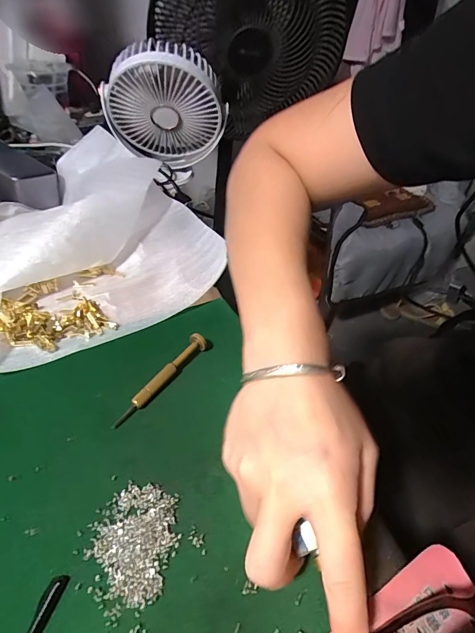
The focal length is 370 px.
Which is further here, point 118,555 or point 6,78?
point 6,78

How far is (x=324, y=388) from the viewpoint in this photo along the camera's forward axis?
0.618 ft

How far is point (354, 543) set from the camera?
156mm

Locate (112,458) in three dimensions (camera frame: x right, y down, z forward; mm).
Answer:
(-80, 91, 235)

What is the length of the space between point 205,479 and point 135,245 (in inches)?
9.71

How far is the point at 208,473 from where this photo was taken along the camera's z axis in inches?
9.15

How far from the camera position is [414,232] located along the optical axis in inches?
45.09

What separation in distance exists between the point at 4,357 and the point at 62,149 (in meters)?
0.35

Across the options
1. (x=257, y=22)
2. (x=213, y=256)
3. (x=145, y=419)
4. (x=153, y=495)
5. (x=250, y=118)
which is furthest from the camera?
(x=250, y=118)

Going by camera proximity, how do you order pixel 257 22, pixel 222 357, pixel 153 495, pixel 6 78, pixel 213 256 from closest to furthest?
pixel 153 495, pixel 222 357, pixel 213 256, pixel 6 78, pixel 257 22

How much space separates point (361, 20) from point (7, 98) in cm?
115.1

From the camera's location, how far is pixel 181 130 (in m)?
0.51

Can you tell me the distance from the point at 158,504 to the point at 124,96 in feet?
1.51

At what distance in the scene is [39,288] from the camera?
0.34 meters

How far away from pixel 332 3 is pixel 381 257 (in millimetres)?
671

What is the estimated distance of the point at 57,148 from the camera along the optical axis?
50.9cm

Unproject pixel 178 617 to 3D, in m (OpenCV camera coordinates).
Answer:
(-0.029, 0.149, 0.181)

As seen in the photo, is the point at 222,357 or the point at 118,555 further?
the point at 222,357

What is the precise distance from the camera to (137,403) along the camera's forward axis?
260mm

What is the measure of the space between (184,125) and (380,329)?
1.23 m

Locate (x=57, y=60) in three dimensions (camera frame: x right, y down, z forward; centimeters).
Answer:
(-29.7, -42.3, 60.4)

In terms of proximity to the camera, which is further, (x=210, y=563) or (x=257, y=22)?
(x=257, y=22)

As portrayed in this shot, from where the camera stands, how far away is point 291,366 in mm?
194
